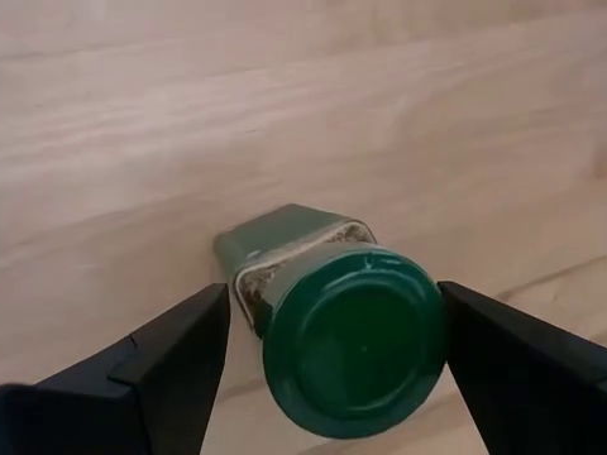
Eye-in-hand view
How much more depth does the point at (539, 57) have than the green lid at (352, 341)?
0.133 m
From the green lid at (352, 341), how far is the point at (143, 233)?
0.119 m
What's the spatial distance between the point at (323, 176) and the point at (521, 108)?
0.117 m
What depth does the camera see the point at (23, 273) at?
0.162 m
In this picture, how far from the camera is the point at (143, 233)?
0.174 m
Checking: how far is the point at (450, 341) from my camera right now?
0.096 m
